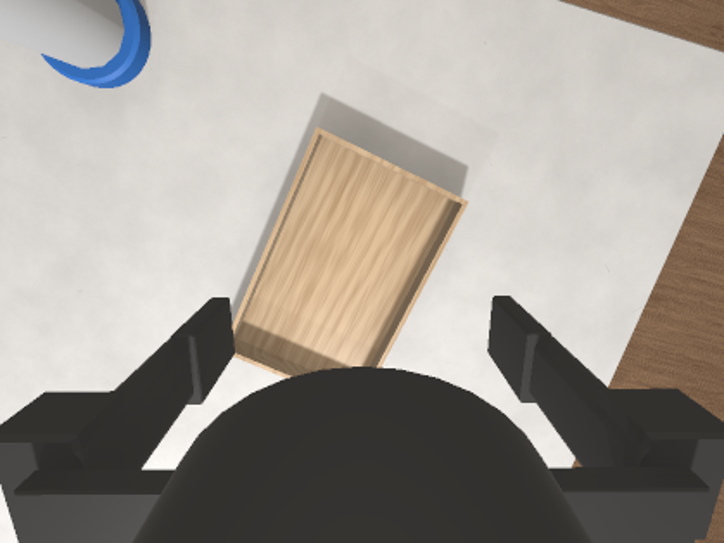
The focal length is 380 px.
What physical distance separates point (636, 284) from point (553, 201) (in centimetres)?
12.3

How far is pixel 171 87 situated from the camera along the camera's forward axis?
0.330 meters

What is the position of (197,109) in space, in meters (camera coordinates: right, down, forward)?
(-0.147, -0.144, 0.335)

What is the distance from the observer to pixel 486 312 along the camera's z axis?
386 mm

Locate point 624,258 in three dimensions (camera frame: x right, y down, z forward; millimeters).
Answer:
(257, -13, 373)

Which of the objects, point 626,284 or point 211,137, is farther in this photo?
point 626,284

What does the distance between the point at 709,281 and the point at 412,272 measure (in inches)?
55.26

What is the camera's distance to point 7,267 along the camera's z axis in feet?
1.212

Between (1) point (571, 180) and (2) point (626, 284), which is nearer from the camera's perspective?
(1) point (571, 180)

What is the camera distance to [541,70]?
0.330 meters

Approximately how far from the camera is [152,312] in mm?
382

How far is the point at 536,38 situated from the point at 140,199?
38.4cm

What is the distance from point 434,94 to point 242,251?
0.753 ft

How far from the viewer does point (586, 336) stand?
39.3 centimetres

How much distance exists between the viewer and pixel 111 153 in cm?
34.4

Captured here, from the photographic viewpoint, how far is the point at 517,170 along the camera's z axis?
35.1 cm
